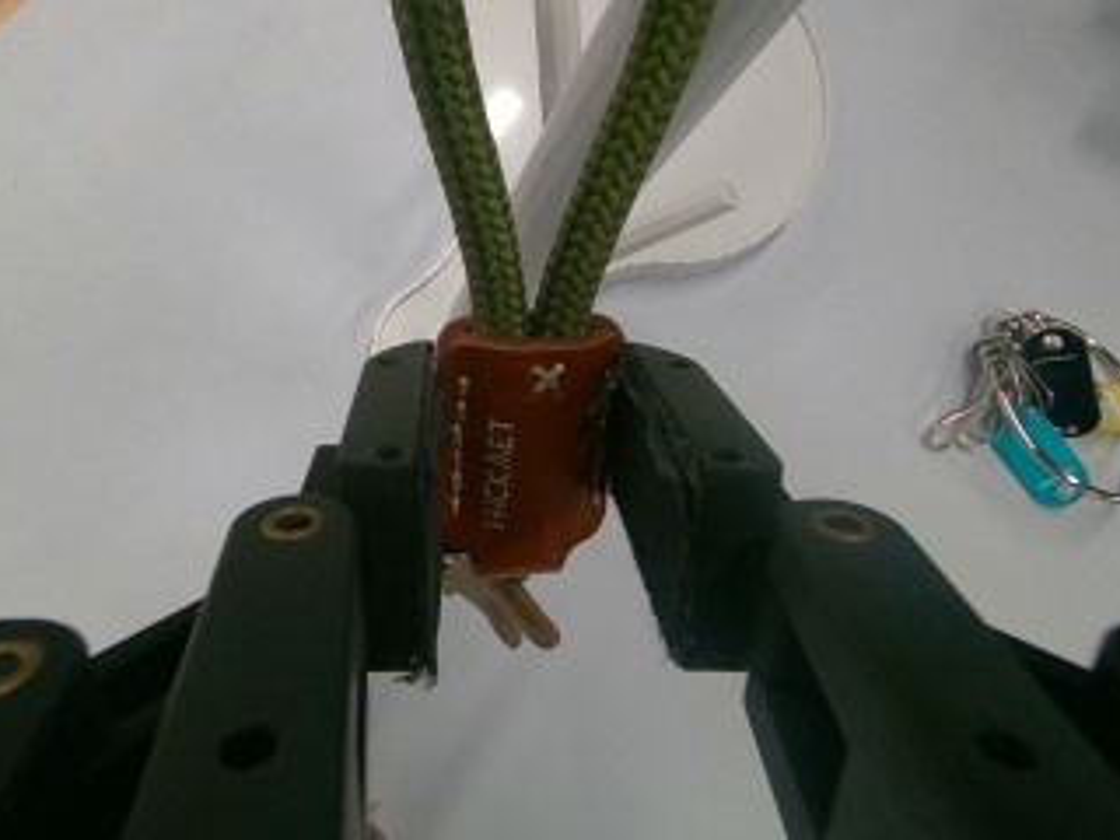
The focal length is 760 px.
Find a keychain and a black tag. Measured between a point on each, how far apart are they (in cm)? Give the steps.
Keychain: pixel (1037, 397), depth ≈ 30.8 cm
Black tag: pixel (1055, 348), depth ≈ 30.7 cm
Offset across the image ≈ 2.1 cm
Depth offset = 30.8 - 30.7 = 0.1 cm
Distance = sqrt(offset across the image^2 + depth offset^2) = sqrt(2.1^2 + 0.1^2) = 2.1 cm
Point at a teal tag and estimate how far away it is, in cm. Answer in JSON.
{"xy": [1055, 495], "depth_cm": 30.9}
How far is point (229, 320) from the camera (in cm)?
25.3
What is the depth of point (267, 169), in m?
0.267
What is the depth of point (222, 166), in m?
0.263
